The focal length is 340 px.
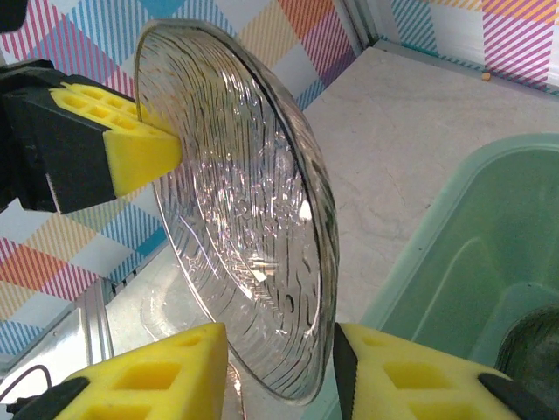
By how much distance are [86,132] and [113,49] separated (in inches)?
16.73

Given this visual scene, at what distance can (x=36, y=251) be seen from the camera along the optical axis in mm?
620

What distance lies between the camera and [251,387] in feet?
1.379

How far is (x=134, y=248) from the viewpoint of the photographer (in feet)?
2.373

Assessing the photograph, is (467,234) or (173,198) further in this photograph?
(467,234)

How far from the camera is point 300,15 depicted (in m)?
0.600

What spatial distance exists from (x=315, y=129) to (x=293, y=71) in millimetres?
142

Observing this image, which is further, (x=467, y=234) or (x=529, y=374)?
(x=529, y=374)

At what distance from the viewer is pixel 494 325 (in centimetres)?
32.4

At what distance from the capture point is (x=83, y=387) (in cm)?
6.1

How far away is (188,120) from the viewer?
164mm

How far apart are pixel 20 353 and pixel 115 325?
0.299 metres

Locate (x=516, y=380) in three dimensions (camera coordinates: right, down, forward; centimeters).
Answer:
(20.0, 14.0, 28.2)

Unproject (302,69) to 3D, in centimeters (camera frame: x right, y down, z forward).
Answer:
(5.3, -27.4, 66.2)

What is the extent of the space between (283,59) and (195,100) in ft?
1.749

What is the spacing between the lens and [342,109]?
0.585 meters

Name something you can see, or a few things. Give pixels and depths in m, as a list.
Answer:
- plate (236, 227): 0.172 m

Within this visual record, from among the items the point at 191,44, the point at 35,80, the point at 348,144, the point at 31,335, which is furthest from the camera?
the point at 31,335
